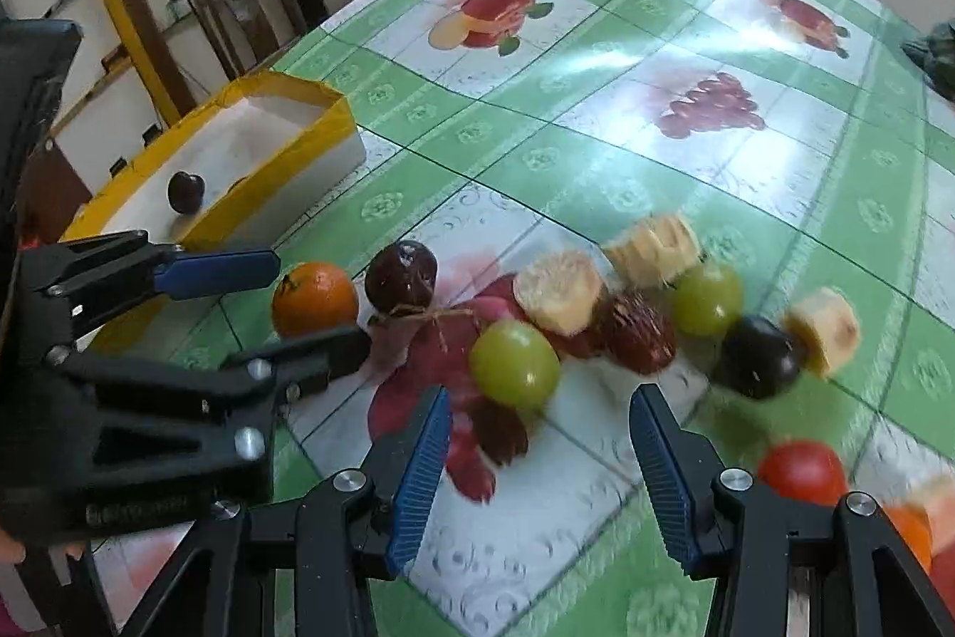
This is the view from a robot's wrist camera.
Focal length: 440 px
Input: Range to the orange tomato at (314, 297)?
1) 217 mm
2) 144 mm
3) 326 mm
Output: 2) 144 mm
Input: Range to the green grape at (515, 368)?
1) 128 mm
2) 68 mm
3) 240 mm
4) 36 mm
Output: 1) 128 mm
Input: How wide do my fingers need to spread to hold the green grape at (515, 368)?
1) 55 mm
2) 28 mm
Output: 2) 28 mm
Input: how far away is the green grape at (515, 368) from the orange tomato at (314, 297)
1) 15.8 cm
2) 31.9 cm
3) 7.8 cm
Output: 3) 7.8 cm
